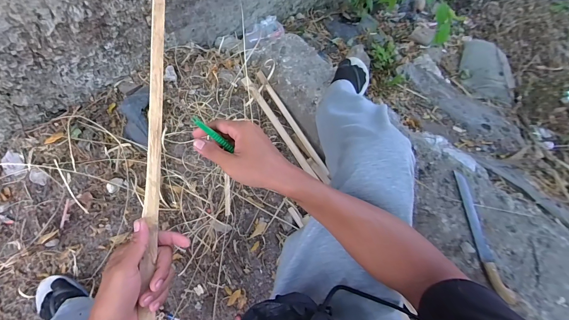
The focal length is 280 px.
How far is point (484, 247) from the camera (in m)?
0.723
